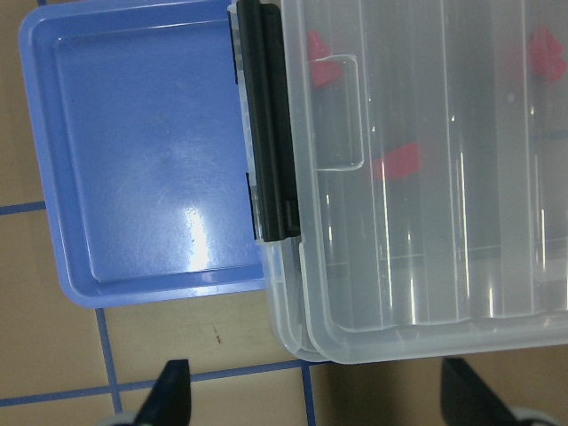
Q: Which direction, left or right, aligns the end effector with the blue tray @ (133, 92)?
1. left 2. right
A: 1
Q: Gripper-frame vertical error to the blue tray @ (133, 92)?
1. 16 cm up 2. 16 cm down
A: 1
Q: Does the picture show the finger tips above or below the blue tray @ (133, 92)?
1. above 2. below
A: 2
